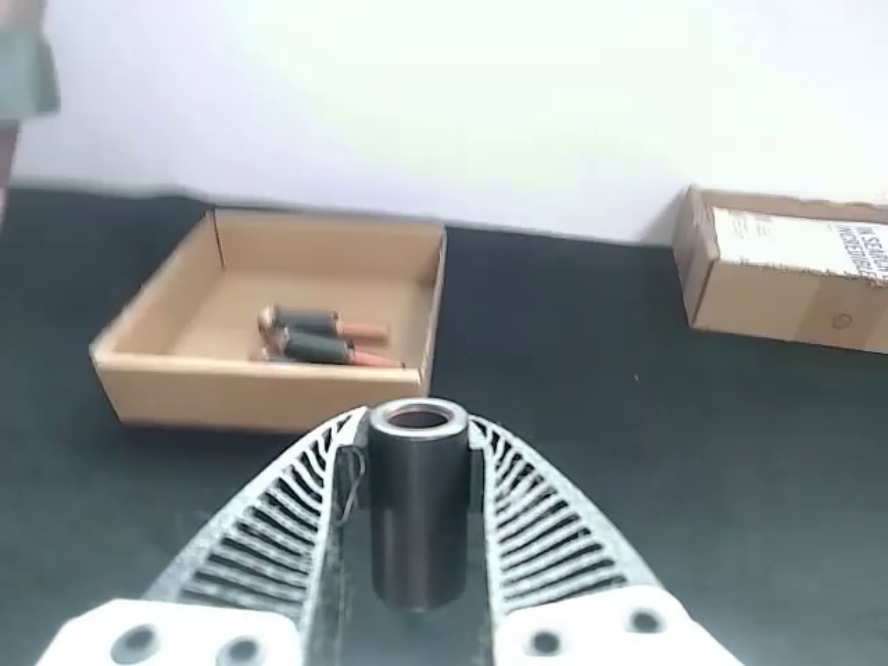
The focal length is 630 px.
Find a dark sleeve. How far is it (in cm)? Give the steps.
Location: (418, 501)
Endpoints: (419, 398), (419, 611)
Span in pixels = 611 - 398 = 213 px
Physical span ~ 4.2 cm
Distance from the camera = focal length * physical span / span in pixels = 630 * 4.2 / 213 = 12.4 cm
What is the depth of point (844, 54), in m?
0.383
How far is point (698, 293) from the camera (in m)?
0.383
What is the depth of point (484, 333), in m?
0.398
